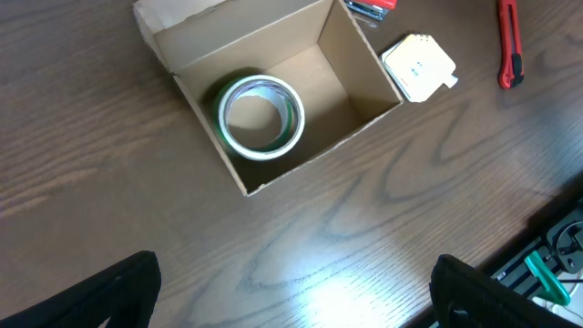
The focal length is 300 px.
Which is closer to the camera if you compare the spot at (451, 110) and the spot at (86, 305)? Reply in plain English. That's the spot at (86, 305).
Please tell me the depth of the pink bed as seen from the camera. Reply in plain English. This image doesn't seem to have a pink bed in it.
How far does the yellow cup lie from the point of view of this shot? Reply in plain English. I'd need a view that shows the yellow cup, and this one doesn't.
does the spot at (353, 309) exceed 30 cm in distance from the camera Yep
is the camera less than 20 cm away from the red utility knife Nope
